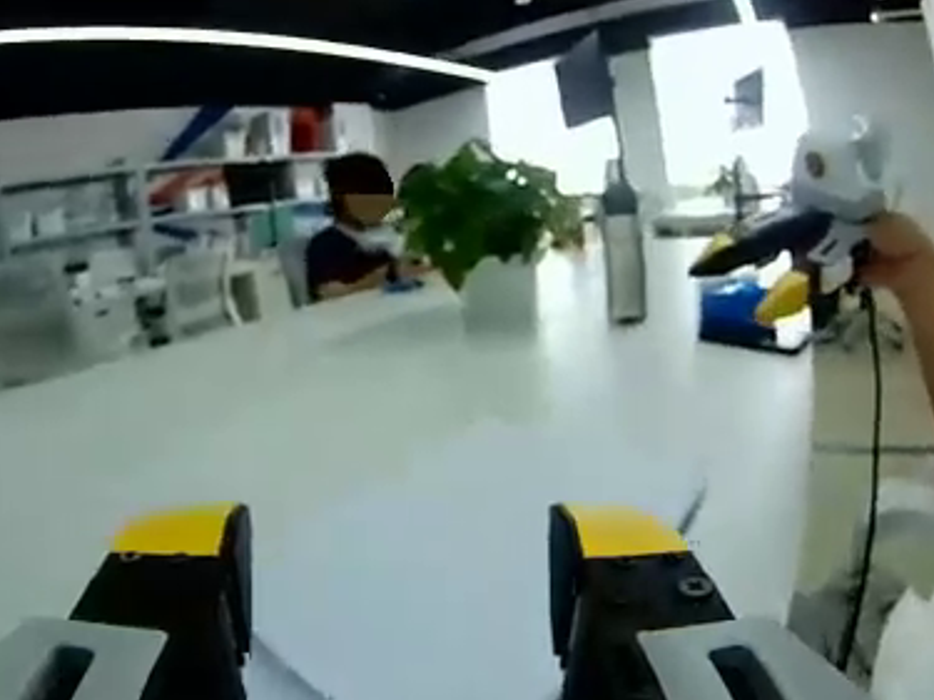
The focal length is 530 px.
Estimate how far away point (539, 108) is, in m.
5.735
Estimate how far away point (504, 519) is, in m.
0.361
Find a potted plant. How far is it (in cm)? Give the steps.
Position in the image: (481, 212)
Endpoints: (402, 205), (537, 258)
Span in pixels = √((537 − 402)² + (258 − 205)²) = 145 px
Real span ≈ 25.9 cm
Depth = focal length × real span / span in pixels = 530 × 25.9 / 145 = 94.7 cm
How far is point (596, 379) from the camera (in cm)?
61.5
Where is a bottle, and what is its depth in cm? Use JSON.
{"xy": [621, 203], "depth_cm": 81.1}
